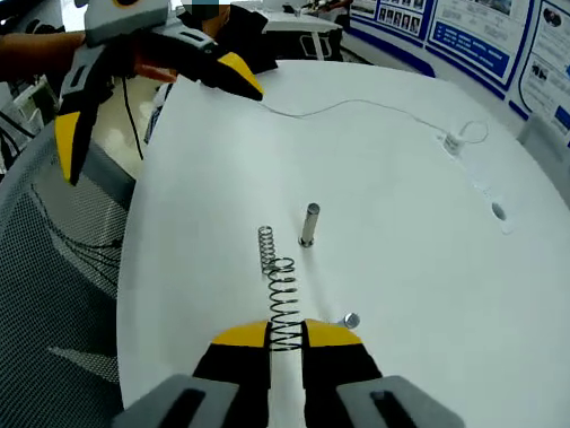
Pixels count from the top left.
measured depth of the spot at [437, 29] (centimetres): 159.0
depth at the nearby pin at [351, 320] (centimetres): 15.5
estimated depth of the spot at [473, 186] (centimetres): 34.2
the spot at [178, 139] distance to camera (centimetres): 37.2
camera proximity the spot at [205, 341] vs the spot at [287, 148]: spot at [205, 341]
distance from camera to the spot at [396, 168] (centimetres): 34.8
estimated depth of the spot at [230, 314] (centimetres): 20.7
